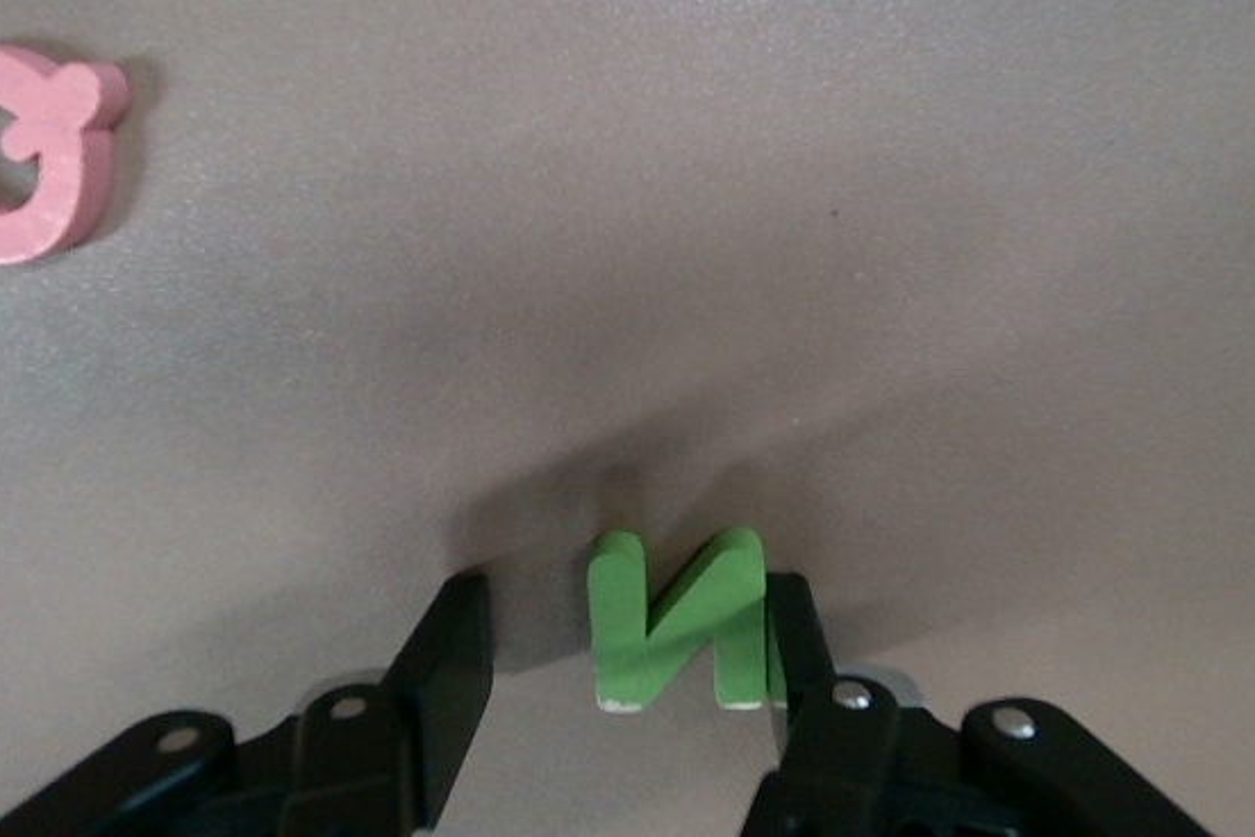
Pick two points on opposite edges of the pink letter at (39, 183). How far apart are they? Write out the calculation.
Real span ≈ 3.0 cm
Opposite edges: (39, 55), (39, 258)
Span in the image = 258 - 55 = 203 px
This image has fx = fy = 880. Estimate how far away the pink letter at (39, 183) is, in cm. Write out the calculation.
Depth = focal length × real span / span in the image = 880 × 3.0 / 203 = 13.0 cm
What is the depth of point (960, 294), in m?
0.141
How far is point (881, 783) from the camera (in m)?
0.093
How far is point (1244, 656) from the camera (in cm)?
15.5
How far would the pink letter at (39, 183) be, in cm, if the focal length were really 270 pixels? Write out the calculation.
Depth = focal length × real span / span in the image = 270 × 3.0 / 203 = 4.0 cm
